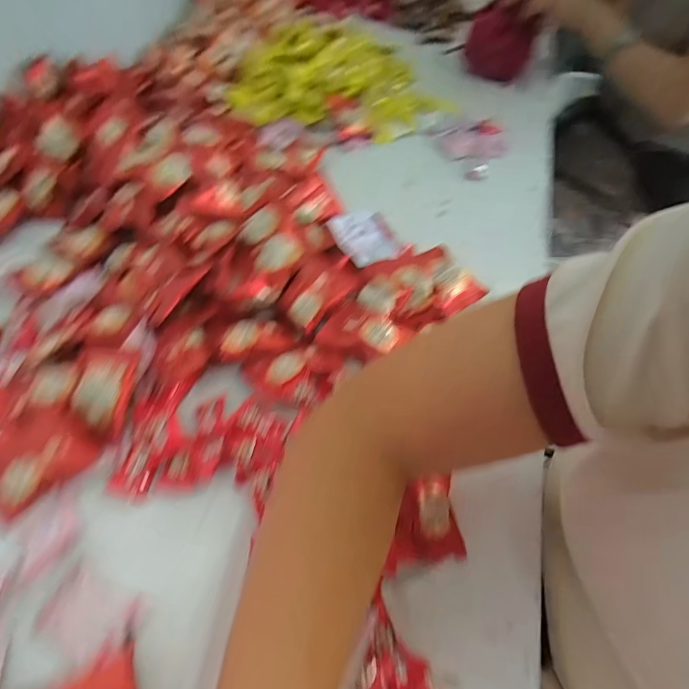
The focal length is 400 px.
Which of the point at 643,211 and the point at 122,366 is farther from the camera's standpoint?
the point at 643,211

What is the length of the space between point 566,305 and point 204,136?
477 mm

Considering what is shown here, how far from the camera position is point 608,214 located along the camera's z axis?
80.1cm

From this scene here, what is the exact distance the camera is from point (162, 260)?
366 millimetres

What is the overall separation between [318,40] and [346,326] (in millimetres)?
608

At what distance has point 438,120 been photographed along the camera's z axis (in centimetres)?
60.9

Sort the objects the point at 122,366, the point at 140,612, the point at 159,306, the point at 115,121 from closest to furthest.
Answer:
the point at 140,612 < the point at 122,366 < the point at 159,306 < the point at 115,121

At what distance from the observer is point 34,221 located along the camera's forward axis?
0.471 m

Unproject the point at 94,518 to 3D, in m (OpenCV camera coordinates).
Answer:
(-0.172, 0.120, 0.273)

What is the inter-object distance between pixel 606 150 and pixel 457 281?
0.662 m

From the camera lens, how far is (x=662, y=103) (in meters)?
0.671

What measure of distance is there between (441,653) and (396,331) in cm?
22.9

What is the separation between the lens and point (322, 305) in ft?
1.200

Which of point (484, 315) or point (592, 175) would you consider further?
point (592, 175)

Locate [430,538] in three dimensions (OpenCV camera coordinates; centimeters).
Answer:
(5.9, 13.3, 27.2)

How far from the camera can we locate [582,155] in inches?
31.42

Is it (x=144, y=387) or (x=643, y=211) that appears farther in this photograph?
(x=643, y=211)

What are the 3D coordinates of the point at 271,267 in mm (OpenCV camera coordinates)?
(-72, -76, 390)

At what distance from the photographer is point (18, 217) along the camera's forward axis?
462 millimetres

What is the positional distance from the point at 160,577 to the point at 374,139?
60.2cm

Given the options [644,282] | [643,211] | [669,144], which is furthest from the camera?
[643,211]

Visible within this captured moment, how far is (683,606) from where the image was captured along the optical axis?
0.582ft

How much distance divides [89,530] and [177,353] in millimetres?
144
